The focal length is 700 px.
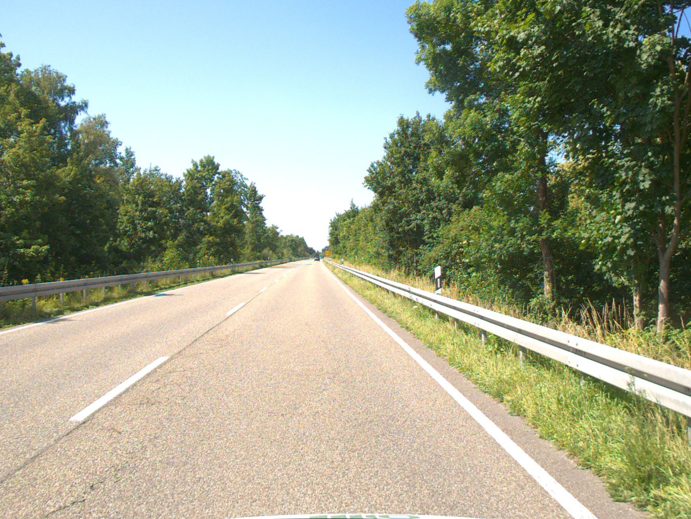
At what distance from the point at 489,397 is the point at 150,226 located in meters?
41.6

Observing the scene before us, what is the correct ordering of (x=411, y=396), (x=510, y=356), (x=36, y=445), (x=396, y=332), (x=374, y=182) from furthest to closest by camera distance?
(x=374, y=182)
(x=396, y=332)
(x=510, y=356)
(x=411, y=396)
(x=36, y=445)

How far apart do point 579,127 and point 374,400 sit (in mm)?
8258

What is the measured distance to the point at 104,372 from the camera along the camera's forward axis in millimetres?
9249

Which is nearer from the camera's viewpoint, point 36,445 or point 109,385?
point 36,445

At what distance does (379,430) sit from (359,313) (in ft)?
42.2

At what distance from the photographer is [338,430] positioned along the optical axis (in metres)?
6.29

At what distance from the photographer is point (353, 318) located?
58.6 ft

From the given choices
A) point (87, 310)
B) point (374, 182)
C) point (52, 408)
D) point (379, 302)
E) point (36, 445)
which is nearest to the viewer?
point (36, 445)

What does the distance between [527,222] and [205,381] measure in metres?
16.1

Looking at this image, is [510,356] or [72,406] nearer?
[72,406]

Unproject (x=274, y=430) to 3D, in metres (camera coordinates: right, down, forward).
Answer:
(-0.64, 1.46, 6.22)

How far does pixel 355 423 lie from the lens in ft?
21.3

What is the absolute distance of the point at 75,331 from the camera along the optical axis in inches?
558

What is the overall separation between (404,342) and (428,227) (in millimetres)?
29939

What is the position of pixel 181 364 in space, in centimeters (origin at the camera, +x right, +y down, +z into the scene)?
(-236, 144, 998)

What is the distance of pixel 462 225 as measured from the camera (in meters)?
32.9

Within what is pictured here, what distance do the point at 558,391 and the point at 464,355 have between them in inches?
135

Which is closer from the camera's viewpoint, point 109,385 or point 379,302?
point 109,385

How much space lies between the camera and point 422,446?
5.84 m

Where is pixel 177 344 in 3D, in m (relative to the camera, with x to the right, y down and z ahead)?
(-2.94, 1.42, 12.16)

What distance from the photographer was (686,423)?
5142mm

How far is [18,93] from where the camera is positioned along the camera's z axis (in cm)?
3672
